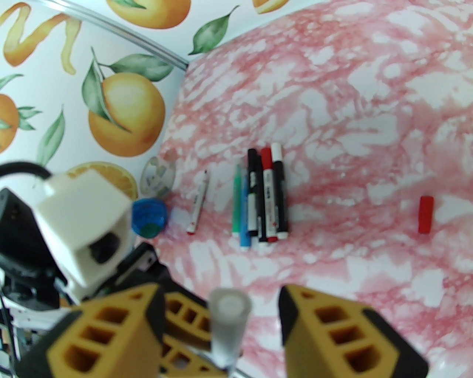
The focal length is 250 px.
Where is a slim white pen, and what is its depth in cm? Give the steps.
Location: (199, 197)
Edges: (189, 234), (206, 170)
Size in pixels = sqrt((206 - 189)**2 + (234 - 170)**2) = 66 px
True size ~ 13.3 cm
Depth = focal length * true size / size in pixels = 250 * 13.3 / 66 = 50.4 cm
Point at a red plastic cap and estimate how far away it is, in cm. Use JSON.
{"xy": [426, 203], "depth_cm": 18.1}
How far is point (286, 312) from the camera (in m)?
0.08
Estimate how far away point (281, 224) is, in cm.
31.7
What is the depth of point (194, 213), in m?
0.47
